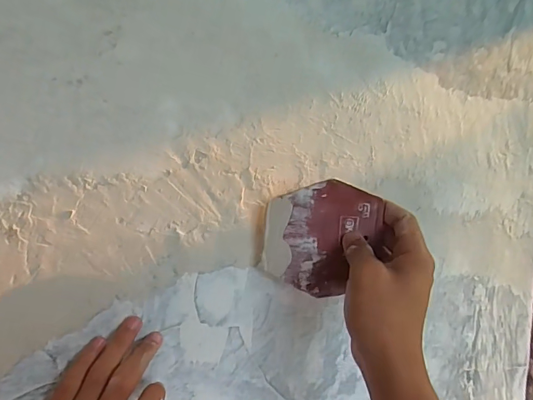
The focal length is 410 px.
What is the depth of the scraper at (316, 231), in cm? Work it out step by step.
Endpoints: (263, 240), (384, 240)
Real span ≈ 10.2 cm
Span in pixels = 384 − 263 = 121 px
Distance = focal length × real span ÷ span in pixels = 410 × 10.2 ÷ 121 = 34.6 cm
